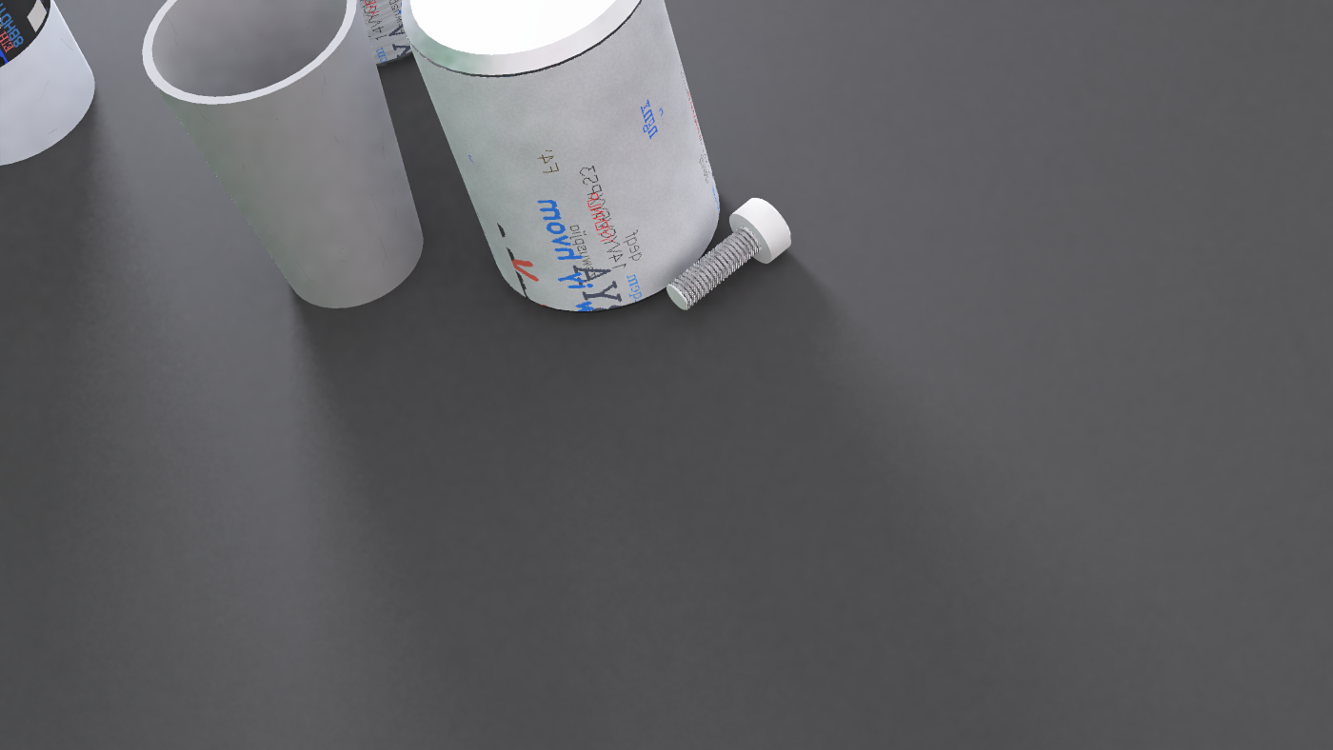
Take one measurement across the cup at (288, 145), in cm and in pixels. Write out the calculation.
True size: about 5.6 cm
Endpoints: (210, 167), (390, 118)
Apparent size = sqrt((390 - 210)^2 + (167 - 118)^2) = 187 px
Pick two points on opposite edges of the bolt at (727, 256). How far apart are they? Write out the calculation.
True size: about 4.3 cm
Endpoints: (672, 300), (780, 214)
Apparent size = sqrt((780 - 672)^2 + (300 - 214)^2) = 138 px
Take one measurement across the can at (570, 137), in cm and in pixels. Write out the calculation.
True size: about 7.2 cm
Endpoints: (459, 169), (692, 103)
Apparent size = sqrt((692 - 459)^2 + (169 - 103)^2) = 242 px
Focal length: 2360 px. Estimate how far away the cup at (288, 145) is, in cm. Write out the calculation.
Distance from the camera = focal length * true size / apparent size = 2360 * 5.6 / 187 = 70.7 cm
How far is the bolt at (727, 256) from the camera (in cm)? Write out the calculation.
Distance from the camera = focal length * true size / apparent size = 2360 * 4.3 / 138 = 73.5 cm
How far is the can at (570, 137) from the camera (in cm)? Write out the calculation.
Distance from the camera = focal length * true size / apparent size = 2360 * 7.2 / 242 = 70.2 cm
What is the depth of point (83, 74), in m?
0.85
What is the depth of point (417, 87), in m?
0.82
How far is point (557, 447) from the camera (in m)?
0.70
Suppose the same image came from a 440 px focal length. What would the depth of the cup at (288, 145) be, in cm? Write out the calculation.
Distance from the camera = focal length * true size / apparent size = 440 * 5.6 / 187 = 13.2 cm
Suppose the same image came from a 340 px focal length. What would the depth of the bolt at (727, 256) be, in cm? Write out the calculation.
Distance from the camera = focal length * true size / apparent size = 340 * 4.3 / 138 = 10.6 cm
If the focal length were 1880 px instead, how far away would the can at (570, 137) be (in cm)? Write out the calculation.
Distance from the camera = focal length * true size / apparent size = 1880 * 7.2 / 242 = 55.9 cm
